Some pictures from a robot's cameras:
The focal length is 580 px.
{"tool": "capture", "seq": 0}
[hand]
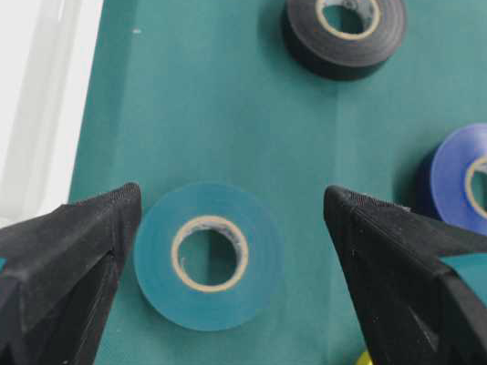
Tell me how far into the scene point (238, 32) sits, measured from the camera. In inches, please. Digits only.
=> 13.2
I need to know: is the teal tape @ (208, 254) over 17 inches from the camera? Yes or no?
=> no
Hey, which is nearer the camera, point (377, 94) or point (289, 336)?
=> point (289, 336)
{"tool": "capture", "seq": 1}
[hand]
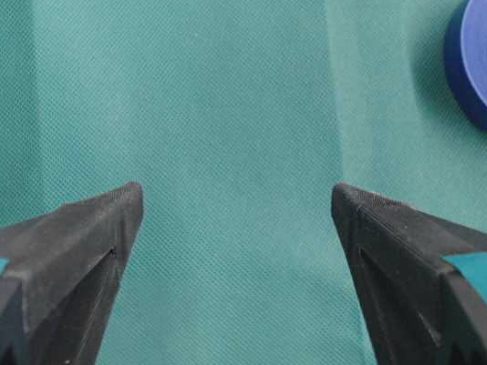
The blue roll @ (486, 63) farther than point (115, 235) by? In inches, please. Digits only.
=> 3.2
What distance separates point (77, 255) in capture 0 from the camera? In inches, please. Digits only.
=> 4.6
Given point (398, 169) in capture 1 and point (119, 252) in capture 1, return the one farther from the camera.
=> point (398, 169) in capture 1
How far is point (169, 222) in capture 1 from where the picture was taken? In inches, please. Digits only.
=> 9.1
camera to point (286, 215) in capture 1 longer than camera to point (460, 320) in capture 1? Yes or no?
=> yes
